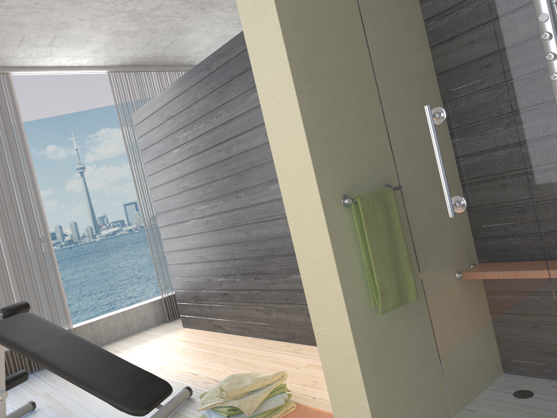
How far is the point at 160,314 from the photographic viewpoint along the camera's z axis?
5.17m

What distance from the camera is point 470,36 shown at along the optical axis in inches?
46.2

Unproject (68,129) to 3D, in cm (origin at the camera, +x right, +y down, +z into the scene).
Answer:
(-1407, -535, 3236)

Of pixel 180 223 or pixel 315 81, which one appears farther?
pixel 180 223

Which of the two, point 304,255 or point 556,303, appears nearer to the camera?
point 556,303

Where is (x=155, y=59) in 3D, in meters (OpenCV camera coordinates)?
(-1.31, -1.60, 5.17)

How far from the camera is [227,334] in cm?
408

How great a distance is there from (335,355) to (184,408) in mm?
1330

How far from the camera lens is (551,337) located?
1.16m

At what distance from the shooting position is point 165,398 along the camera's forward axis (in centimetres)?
265

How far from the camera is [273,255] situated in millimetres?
3382

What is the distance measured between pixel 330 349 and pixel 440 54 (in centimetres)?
106

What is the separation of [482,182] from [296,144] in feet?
2.18

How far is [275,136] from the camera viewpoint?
69.3 inches

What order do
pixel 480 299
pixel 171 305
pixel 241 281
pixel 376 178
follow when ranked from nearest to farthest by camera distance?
pixel 480 299 → pixel 376 178 → pixel 241 281 → pixel 171 305

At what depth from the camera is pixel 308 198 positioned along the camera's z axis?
1688 millimetres

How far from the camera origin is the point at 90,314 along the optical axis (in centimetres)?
3240

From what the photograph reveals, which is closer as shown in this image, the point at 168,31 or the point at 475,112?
the point at 475,112

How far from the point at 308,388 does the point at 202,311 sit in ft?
6.51

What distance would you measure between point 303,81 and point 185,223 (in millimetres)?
2834

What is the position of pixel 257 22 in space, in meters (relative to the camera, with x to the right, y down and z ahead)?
(-0.08, -0.66, 1.72)

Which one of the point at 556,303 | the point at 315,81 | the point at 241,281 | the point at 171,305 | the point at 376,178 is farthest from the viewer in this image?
the point at 171,305

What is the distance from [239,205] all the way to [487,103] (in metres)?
2.55
